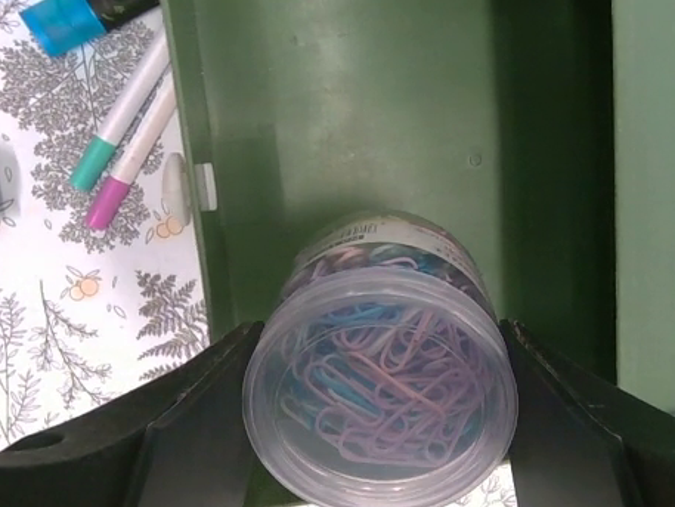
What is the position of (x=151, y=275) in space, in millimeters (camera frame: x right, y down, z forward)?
(-109, 13, 351)

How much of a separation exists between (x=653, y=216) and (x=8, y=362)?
0.342m

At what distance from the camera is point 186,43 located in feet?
0.543

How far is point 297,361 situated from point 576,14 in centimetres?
18.1

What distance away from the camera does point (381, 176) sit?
0.705 ft

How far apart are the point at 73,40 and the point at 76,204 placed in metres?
0.088

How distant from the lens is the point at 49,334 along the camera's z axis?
0.346m

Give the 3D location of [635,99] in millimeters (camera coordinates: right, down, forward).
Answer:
(82, -42, 152)

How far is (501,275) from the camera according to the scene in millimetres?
226

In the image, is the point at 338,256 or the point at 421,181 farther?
the point at 421,181

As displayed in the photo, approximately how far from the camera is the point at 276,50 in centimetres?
20.4

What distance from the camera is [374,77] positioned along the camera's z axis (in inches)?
8.27

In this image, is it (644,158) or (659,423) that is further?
(644,158)

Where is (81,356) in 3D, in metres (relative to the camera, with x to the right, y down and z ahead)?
(-0.148, 0.060, 0.351)

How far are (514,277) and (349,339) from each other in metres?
0.128

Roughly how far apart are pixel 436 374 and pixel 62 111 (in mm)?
301

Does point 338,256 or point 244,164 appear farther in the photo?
point 244,164

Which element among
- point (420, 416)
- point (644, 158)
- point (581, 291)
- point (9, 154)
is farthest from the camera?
point (9, 154)

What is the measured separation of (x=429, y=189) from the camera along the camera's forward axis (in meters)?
0.218

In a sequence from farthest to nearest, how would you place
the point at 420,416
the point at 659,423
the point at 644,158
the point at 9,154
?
the point at 9,154, the point at 644,158, the point at 420,416, the point at 659,423

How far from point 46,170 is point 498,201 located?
25.1 centimetres

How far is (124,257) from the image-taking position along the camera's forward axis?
34.7cm

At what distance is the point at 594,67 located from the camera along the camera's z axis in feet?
0.720
